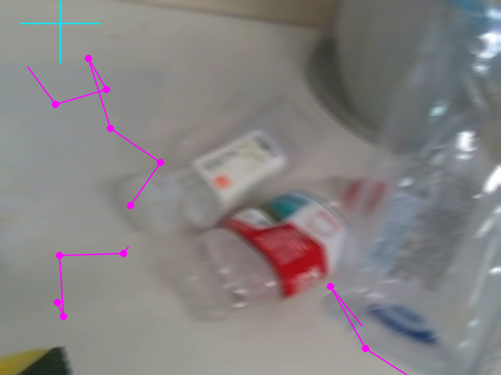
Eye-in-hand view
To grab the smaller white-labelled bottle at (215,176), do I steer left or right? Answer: left
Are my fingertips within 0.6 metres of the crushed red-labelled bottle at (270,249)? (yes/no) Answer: yes
